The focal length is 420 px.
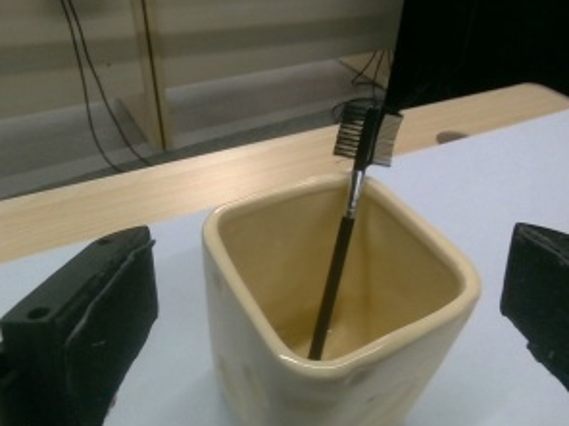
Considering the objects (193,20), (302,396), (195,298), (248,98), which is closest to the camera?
(302,396)

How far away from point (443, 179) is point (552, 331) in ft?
1.05

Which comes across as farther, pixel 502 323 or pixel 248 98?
pixel 248 98

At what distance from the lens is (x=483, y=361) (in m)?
0.24

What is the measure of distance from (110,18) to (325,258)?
1.22 metres

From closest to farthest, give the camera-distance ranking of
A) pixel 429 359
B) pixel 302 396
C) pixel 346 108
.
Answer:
pixel 302 396 < pixel 429 359 < pixel 346 108

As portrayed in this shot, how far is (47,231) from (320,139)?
27.2 cm

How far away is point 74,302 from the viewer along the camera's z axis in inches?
2.64

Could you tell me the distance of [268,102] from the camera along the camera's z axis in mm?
1693

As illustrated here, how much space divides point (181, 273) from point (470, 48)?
138.2 cm

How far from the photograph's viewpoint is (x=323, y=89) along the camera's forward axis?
1832 mm

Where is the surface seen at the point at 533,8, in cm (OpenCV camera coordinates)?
(66.4, -54.6, 110.4)

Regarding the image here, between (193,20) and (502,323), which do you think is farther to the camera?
(193,20)

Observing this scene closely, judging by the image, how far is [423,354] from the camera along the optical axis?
0.14m

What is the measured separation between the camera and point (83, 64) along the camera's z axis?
118.3 centimetres

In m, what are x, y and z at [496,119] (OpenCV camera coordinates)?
(0.263, -0.116, 0.514)

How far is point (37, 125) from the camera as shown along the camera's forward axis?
1310mm

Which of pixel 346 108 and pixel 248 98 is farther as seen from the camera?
pixel 248 98

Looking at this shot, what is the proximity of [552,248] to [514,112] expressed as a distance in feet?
1.76

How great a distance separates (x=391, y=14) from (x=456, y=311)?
1.79 m

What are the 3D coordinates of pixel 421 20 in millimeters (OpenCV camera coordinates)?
(418, -587, 1266)

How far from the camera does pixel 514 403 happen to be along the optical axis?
221mm

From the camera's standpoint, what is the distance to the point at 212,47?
54.64 inches
